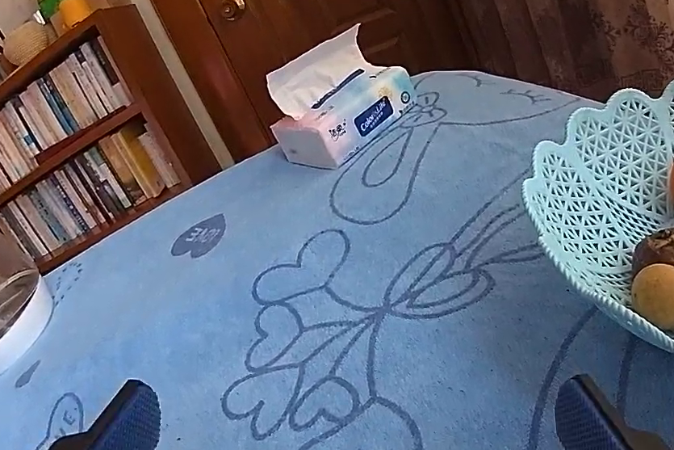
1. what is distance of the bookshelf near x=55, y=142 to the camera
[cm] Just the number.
122.3
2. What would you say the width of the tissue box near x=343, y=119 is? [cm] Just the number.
14.7
